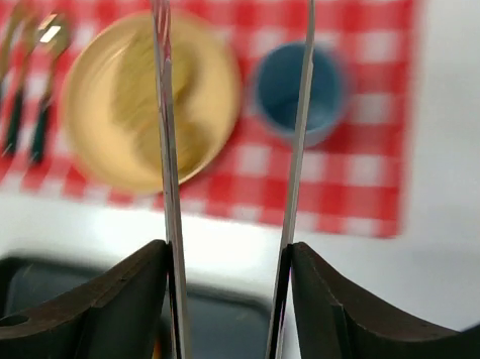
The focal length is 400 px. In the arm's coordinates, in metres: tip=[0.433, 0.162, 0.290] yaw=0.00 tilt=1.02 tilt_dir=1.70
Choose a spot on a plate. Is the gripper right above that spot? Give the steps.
Plate: at (88, 102)
Where the gripper would land: (293, 254)
Error right in the image ≈ -0.229 m
Error up in the image ≈ 0.171 m
Image right, in the arm's axes = (cos(yaw), sin(yaw)) = (cos(0.00), sin(0.00)) = (1.000, 0.000)
Image up, in the arm's axes = (-sin(yaw), cos(yaw)) = (0.000, 1.000)
Move = error right × image right + error up × image up = -0.229 × (1.000, 0.000) + 0.171 × (0.000, 1.000) = (-0.229, 0.171) m
Goal = tip + move = (0.433, 0.162) + (-0.229, 0.171) = (0.204, 0.333) m
Length of the move = √((-0.229)² + 0.171²) = 0.286 m
Lined up (within 0.02 m)? 0.286 ≥ 0.02, so no
